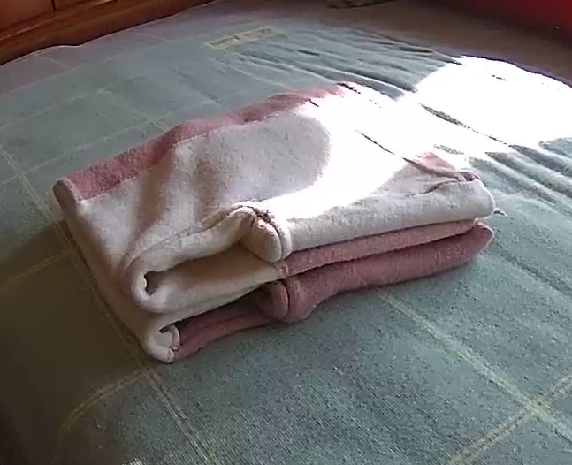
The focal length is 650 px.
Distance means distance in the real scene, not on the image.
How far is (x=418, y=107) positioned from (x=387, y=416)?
16.32 inches

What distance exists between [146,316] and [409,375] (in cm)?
14.3

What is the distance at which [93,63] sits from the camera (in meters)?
0.880

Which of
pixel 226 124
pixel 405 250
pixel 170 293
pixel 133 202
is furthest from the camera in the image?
pixel 226 124

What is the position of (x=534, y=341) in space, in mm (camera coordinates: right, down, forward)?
(140, 59, 351)

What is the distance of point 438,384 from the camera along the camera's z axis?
0.326 metres

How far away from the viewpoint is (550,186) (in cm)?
50.8

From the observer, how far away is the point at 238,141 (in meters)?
0.479

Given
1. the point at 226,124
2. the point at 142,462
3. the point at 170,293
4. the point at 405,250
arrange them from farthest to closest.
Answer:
the point at 226,124 > the point at 405,250 > the point at 170,293 > the point at 142,462

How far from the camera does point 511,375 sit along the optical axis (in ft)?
1.084

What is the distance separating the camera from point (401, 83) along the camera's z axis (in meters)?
0.708

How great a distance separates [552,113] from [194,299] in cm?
46.1

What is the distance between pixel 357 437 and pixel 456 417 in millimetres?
50

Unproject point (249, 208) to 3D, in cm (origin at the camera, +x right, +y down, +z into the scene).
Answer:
(-2.0, -1.3, 35.8)

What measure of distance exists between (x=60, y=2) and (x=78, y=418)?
84.8 centimetres

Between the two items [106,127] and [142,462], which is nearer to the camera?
[142,462]

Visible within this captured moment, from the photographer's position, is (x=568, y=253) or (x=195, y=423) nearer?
(x=195, y=423)

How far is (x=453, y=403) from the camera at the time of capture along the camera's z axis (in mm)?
314

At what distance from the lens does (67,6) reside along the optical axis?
3.287 ft

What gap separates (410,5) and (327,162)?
0.710m

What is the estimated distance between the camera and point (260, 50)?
0.857 m

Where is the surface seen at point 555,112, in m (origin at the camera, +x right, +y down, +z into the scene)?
(0.275, -0.131, 0.639)

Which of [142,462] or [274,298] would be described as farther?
[274,298]
